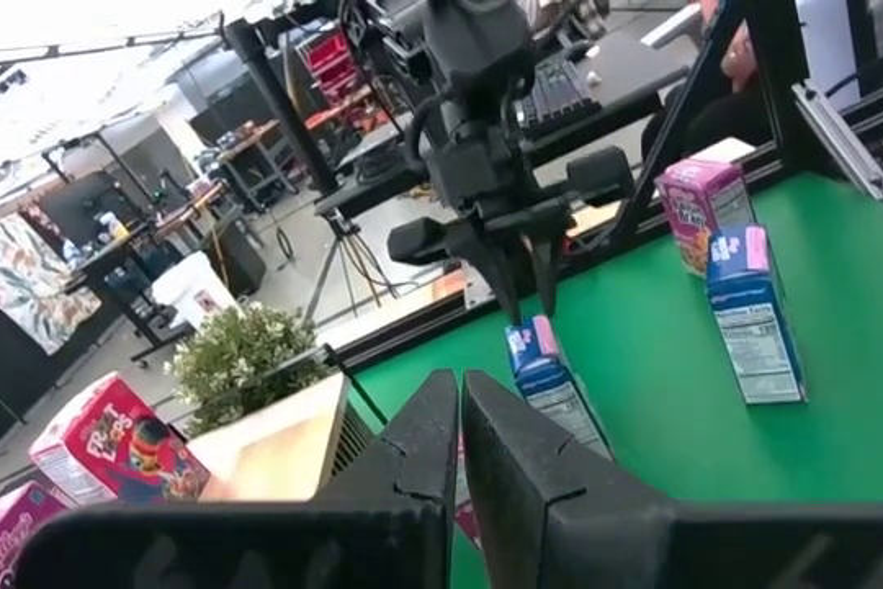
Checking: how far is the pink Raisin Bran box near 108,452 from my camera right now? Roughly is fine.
15 in
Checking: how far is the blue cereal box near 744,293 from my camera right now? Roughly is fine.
14 in
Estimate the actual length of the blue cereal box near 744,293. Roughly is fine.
5 in
